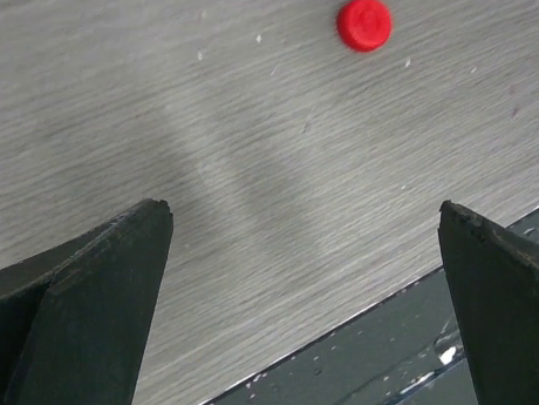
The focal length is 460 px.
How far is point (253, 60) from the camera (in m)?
0.26
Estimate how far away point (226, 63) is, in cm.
25.2
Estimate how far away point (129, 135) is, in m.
0.24
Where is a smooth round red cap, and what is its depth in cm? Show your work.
Location: (364, 20)
Edges: (338, 24), (390, 24)
Size in the image = 390 - 338 = 52 px
True size: about 3.2 cm
Distance = focal length * true size / size in the image = 460 * 3.2 / 52 = 28.3 cm
